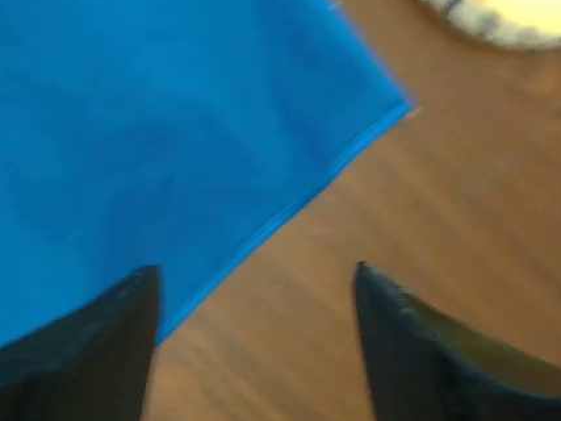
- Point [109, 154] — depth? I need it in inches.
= 12.4
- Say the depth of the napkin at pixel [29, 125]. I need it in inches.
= 11.9
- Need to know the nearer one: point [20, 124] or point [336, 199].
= point [20, 124]
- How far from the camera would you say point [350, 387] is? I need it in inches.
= 14.8
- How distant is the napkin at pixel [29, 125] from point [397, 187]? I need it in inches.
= 9.4
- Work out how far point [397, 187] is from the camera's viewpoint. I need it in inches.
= 14.1
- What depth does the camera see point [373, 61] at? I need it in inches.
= 13.3
